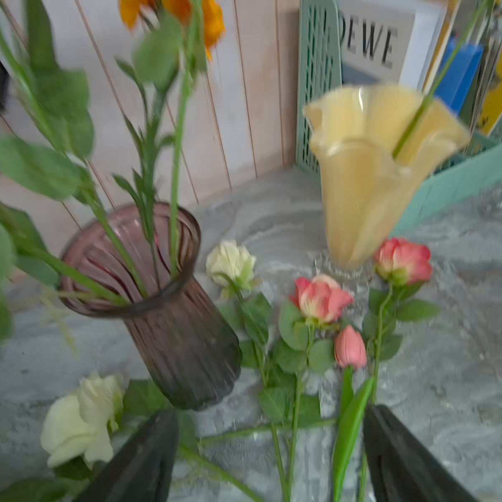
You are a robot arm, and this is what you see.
> Would you agree or disagree with calling it a mistake to say the purple vase is left of the gripper from the camera's view?
disagree
> With the picture turned half a revolution, where would the gripper lie relative to the purple vase, right or left?
left
